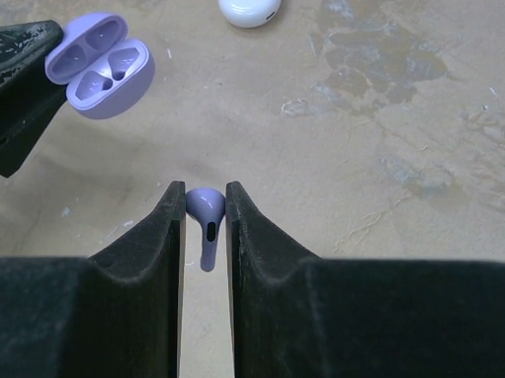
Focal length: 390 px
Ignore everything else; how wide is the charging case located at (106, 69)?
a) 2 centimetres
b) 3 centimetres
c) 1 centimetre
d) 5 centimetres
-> d
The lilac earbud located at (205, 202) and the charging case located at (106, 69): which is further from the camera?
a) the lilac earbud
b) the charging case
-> b
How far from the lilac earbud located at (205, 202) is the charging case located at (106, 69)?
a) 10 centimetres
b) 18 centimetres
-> a
